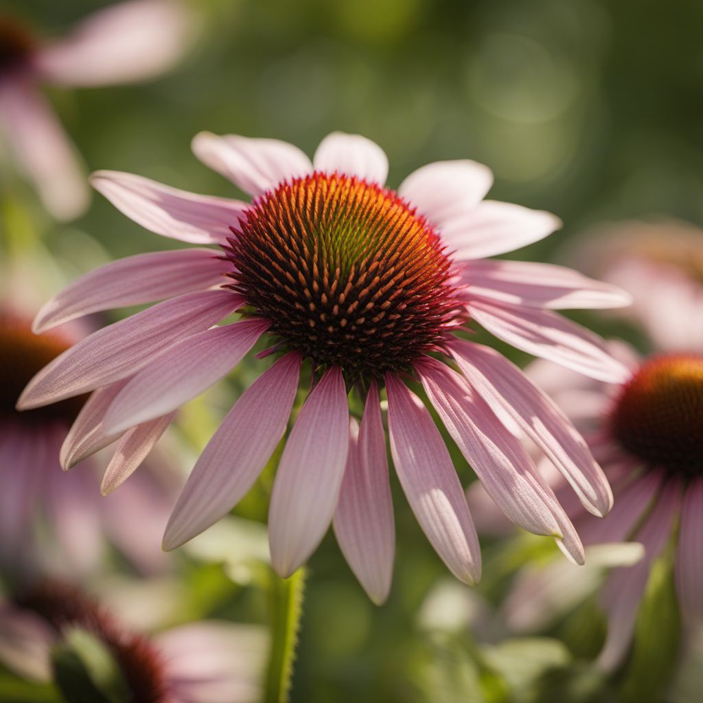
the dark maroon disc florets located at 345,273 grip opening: 0.03 metres.
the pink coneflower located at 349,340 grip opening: 0.08 metres.
